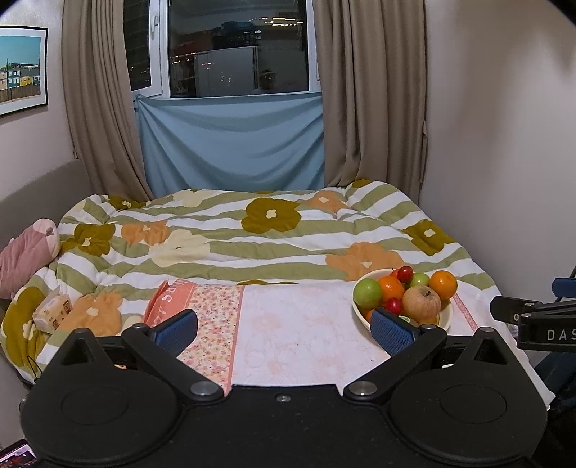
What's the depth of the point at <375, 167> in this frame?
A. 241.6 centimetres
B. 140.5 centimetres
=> B.
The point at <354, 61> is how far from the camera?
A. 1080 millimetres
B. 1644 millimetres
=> A.
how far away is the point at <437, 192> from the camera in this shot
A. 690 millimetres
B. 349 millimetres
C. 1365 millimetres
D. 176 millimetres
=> C.
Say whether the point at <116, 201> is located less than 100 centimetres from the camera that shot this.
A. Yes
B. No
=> B.
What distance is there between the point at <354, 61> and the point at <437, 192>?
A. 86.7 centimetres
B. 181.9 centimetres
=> A.
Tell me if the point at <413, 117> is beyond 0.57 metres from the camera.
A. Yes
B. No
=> A.
